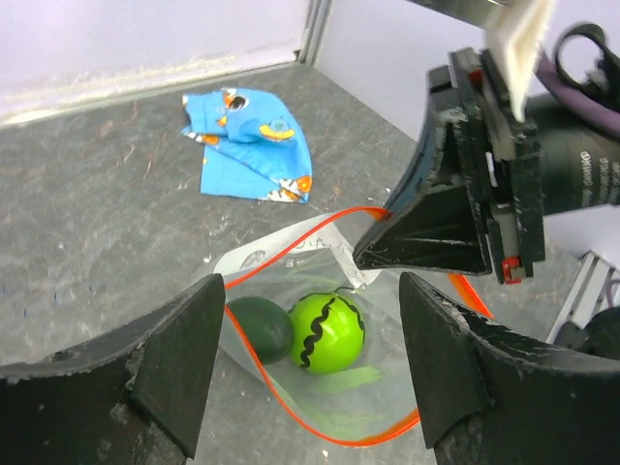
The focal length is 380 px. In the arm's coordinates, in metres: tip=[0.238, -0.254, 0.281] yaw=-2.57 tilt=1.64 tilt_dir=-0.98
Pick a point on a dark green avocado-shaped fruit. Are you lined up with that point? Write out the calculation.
Dark green avocado-shaped fruit: pixel (265, 324)
Where the gripper would land, going straight down: (241, 454)
Gap right in the image ≈ 0.001 m
Gap up in the image ≈ 0.075 m
Image right, in the arm's axes = (cos(yaw), sin(yaw)) = (cos(-2.57), sin(-2.57)) = (-0.841, -0.541)
Image up, in the arm's axes = (-sin(yaw), cos(yaw)) = (0.541, -0.841)
Move = gap right × image right + gap up × image up = 0.001 × (-0.841, -0.541) + 0.075 × (0.541, -0.841) = (0.040, -0.064) m
Target = tip + move = (0.238, -0.254) + (0.040, -0.064) = (0.278, -0.318) m
Length of the move = √(0.040² + (-0.064)²) = 0.075 m
Lined up (within 0.02 m)? 0.075 ≥ 0.02, so no
